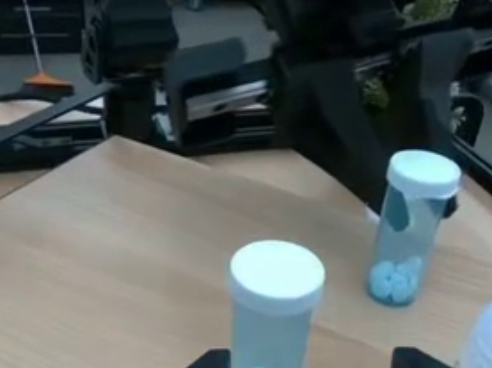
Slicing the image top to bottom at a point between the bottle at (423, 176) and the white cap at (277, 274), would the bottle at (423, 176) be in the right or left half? right
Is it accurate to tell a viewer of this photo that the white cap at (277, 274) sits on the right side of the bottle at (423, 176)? no
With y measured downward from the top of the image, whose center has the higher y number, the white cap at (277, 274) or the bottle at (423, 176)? the white cap
